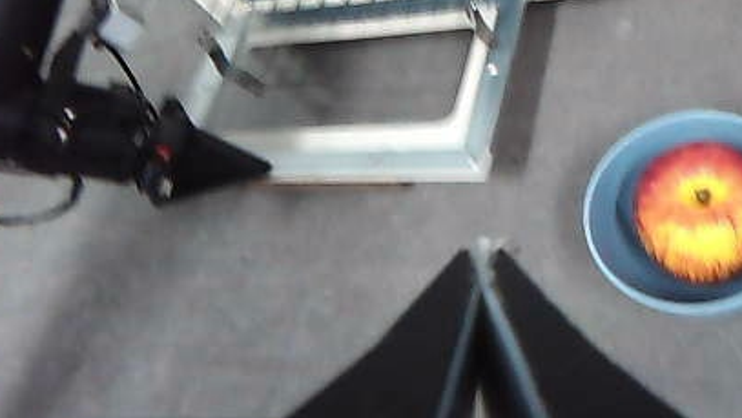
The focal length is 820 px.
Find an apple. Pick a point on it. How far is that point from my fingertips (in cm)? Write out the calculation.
Where the fingertips would meet: at (484, 269), depth ≈ 13.4 cm
Apple: at (702, 194), depth ≈ 44.4 cm
Forward = object depth - fingertip depth = 44.4 - 13.4 = 31.0 cm
Right of the fingertips ≈ 11.8 cm
Down from the fingertips ≈ 2.0 cm
Distance = sqrt(forward^2 + right^2 + down^2) = sqrt(31.0^2 + 11.8^2 + 2.0^2) = 33.2 cm
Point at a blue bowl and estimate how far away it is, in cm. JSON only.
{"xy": [635, 272], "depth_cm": 47.0}
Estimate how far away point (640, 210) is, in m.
0.46
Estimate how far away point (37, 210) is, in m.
0.74
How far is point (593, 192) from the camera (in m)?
0.48
